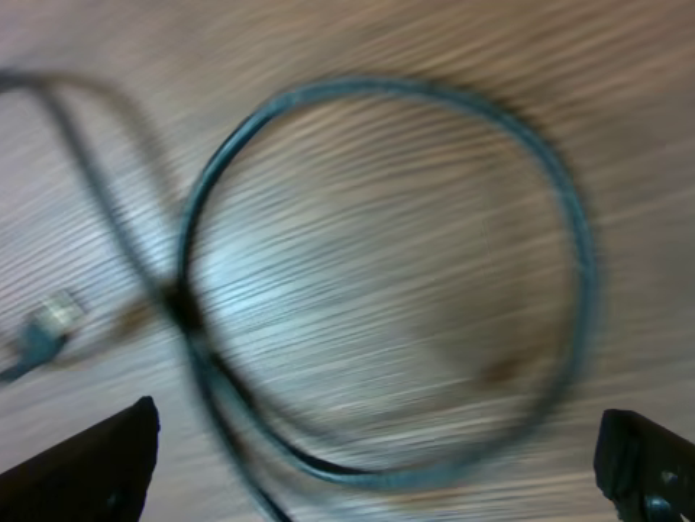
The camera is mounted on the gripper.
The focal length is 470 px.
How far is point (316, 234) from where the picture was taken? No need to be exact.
155 mm.
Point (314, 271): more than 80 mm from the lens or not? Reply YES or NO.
YES.
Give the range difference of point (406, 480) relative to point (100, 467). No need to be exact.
70 mm.
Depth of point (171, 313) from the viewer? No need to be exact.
180 mm.
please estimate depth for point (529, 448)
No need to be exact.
135 mm.
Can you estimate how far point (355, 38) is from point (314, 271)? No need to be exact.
74 mm.
